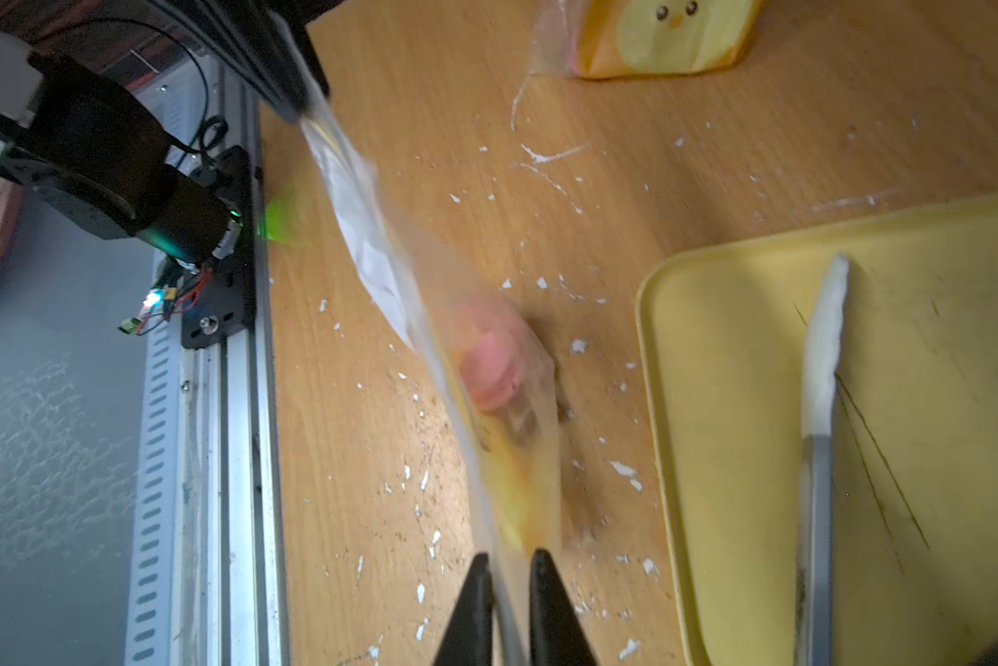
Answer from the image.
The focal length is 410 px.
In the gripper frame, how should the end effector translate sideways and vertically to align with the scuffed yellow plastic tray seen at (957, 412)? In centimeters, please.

20.9 cm right / 2.5 cm down

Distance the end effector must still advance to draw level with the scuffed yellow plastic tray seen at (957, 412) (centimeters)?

9.5 cm

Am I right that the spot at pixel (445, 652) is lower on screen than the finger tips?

yes

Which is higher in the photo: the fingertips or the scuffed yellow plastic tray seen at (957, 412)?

the scuffed yellow plastic tray seen at (957, 412)

